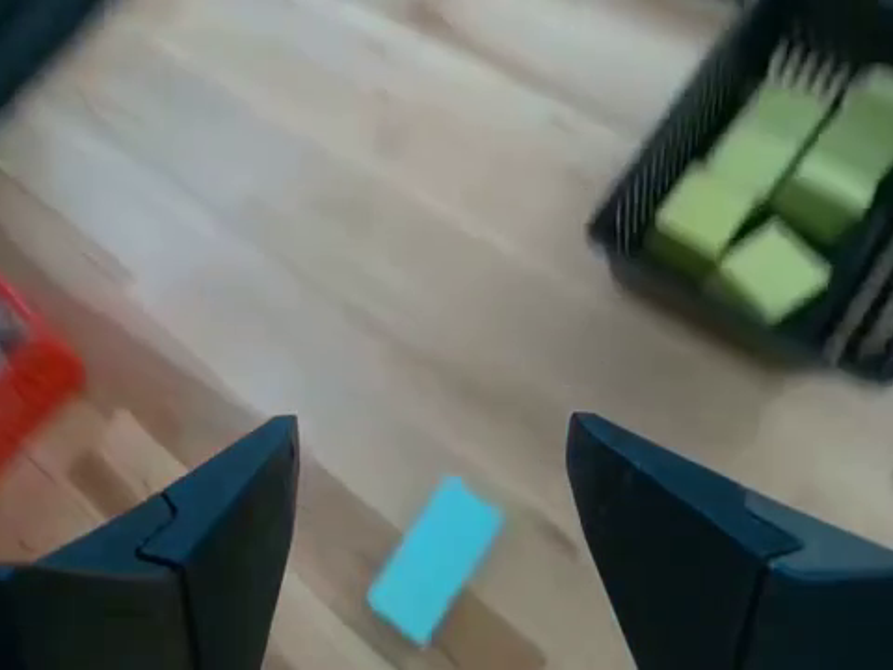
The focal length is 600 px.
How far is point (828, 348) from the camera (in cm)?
24.8
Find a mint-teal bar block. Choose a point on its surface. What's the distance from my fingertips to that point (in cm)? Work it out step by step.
Where the fingertips would meet: pixel (442, 439), depth ≈ 10.9 cm
Mint-teal bar block: pixel (443, 548), depth ≈ 24.8 cm
Ahead = object depth - fingertip depth = 24.8 - 10.9 = 13.9 cm
Right of the fingertips ≈ 1.4 cm
Down from the fingertips ≈ 6.9 cm
Straight-line distance = √(ahead² + right² + down²) = √(13.9² + 1.4² + 6.9²) = 15.6 cm
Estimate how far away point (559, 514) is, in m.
0.256
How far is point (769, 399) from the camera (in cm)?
25.4
